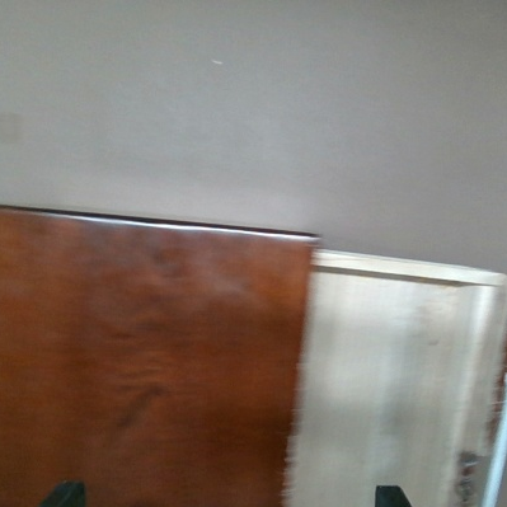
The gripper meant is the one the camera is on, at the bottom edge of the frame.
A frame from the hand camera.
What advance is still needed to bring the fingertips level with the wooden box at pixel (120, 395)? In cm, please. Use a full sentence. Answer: The remaining forward travel before the fingers are even with the wooden box at pixel (120, 395) is 18.0 cm.
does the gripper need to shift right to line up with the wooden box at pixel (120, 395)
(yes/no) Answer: no
